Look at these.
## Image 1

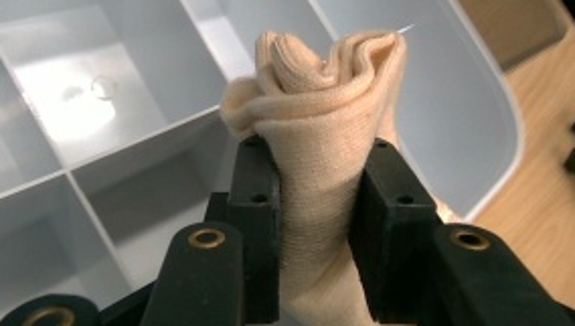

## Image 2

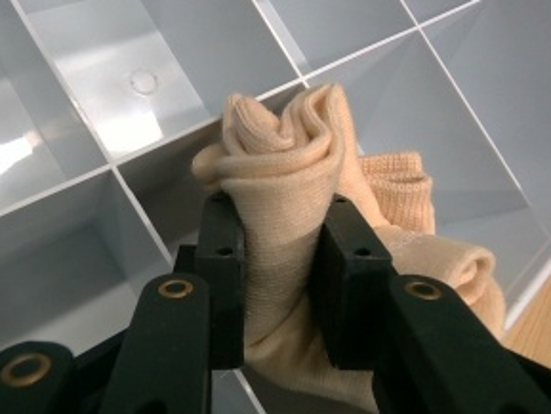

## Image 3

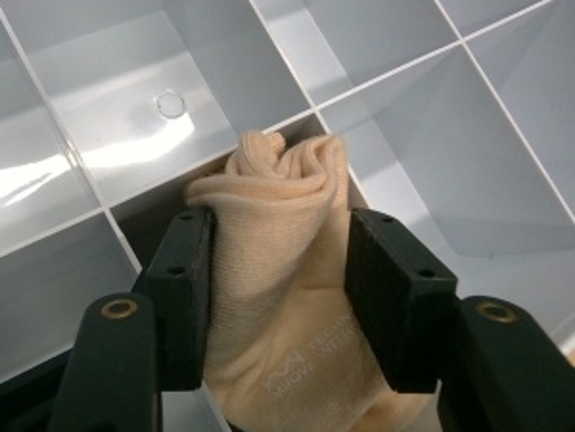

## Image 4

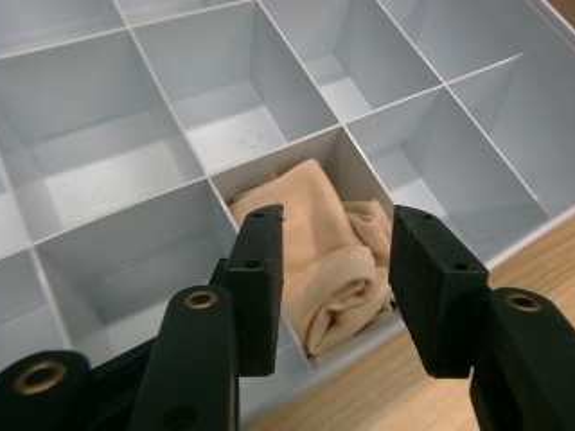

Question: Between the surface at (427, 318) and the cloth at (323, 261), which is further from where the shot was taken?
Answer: cloth at (323, 261)

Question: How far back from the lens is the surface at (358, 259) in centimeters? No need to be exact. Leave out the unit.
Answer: 14

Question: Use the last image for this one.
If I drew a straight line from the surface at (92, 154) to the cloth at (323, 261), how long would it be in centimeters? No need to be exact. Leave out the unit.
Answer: 13

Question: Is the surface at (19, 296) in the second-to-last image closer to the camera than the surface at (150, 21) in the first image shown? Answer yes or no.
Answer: Yes.

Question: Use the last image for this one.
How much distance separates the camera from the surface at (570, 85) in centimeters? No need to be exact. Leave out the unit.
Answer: 19

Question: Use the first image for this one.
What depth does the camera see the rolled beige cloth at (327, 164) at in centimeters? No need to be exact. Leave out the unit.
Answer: 9

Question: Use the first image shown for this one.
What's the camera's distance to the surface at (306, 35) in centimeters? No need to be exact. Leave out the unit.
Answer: 20

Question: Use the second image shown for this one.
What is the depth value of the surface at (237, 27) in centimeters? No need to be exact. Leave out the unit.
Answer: 13

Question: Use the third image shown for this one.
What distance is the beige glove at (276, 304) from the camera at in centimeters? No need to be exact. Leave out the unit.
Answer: 9

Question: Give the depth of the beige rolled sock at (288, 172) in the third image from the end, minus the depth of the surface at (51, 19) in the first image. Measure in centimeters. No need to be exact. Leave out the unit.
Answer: -9

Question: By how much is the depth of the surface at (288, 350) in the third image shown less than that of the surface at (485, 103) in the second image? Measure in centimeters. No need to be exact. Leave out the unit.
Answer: 12

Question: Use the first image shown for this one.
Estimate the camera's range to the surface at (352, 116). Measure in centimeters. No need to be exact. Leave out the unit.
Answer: 9

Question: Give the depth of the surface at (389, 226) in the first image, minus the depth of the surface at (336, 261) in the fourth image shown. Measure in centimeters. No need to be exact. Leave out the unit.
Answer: -7

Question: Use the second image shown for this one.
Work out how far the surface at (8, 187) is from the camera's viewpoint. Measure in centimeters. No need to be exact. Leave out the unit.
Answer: 12

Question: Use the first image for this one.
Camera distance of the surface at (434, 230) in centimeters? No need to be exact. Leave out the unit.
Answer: 7

